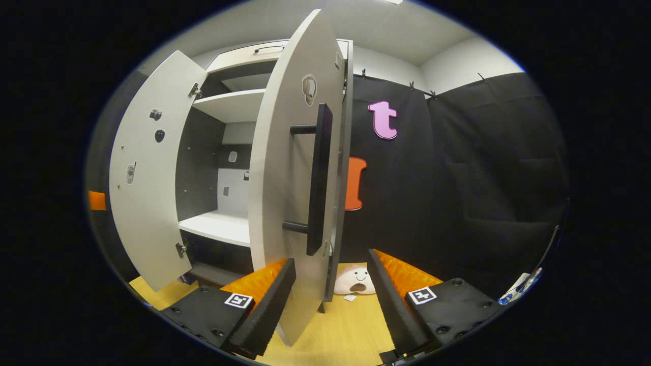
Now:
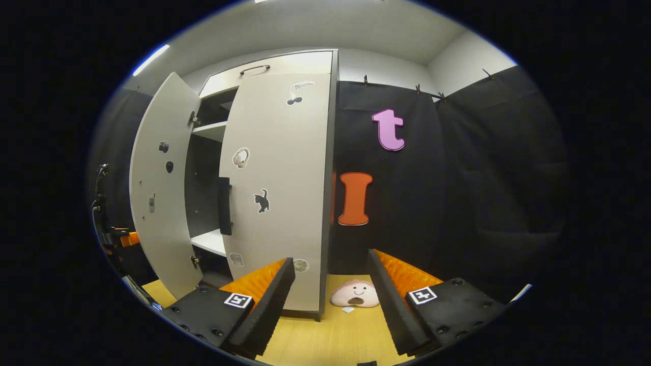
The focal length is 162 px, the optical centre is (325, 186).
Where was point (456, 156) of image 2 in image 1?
[445, 149]
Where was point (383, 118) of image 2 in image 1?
[379, 108]
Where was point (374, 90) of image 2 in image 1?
[370, 83]
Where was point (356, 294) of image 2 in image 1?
[358, 280]
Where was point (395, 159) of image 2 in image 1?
[388, 148]
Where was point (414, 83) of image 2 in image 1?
[408, 80]
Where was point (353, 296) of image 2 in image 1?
[355, 281]
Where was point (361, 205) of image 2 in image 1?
[355, 189]
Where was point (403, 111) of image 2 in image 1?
[396, 104]
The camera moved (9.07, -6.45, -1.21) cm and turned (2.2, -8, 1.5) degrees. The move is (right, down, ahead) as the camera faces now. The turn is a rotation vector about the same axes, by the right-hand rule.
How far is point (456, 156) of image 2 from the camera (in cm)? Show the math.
Match in image 1: (445, 149)
Lens distortion: too large to triangulate
Estimated depth ≈ 72.4 cm
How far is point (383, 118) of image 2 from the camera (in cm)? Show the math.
Match in image 1: (379, 108)
Lens distortion: too large to triangulate
Estimated depth ≈ 85.9 cm
